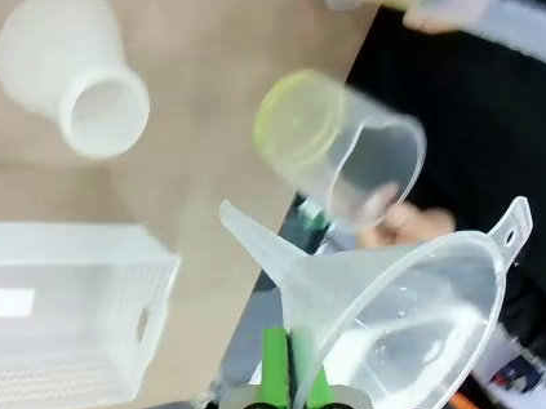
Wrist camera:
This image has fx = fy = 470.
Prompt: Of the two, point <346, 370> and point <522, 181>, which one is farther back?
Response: point <522, 181>

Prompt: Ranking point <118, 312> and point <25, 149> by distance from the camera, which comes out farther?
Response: point <118, 312>

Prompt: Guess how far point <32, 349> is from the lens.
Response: approximately 477 mm

